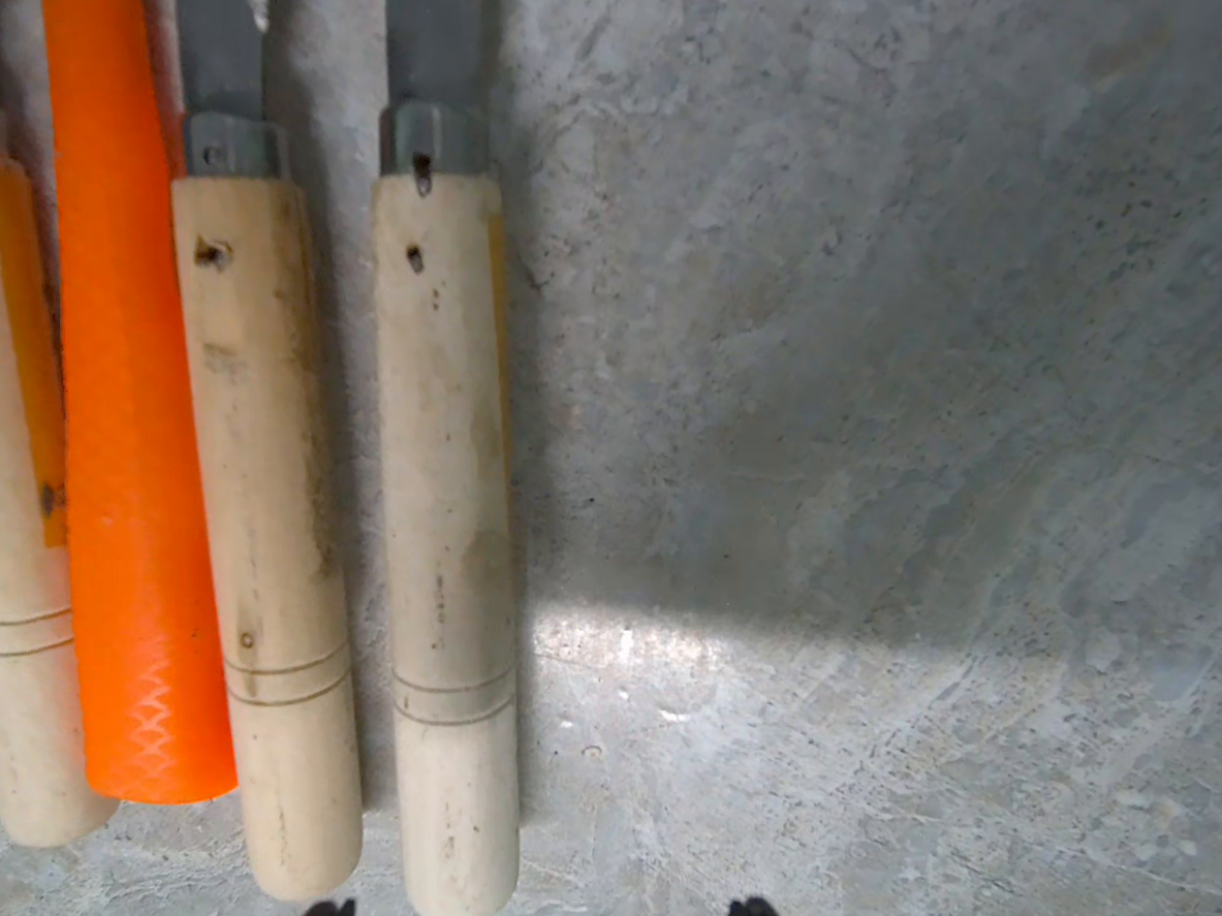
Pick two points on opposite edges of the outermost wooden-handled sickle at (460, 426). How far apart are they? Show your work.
Actual span: about 2.1 cm
Edges: (380, 429), (509, 425)
Span in the image = sqrt((509 - 380)^2 + (429 - 425)^2) = 129 px
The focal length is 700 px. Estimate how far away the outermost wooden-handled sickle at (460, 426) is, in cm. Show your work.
Depth = focal length * actual span / span in the image = 700 * 2.1 / 129 = 11.4 cm
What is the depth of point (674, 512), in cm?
13.0
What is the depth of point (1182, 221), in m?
0.106
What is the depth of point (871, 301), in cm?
11.5
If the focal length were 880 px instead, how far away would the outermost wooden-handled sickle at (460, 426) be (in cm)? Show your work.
Depth = focal length * actual span / span in the image = 880 * 2.1 / 129 = 14.3 cm
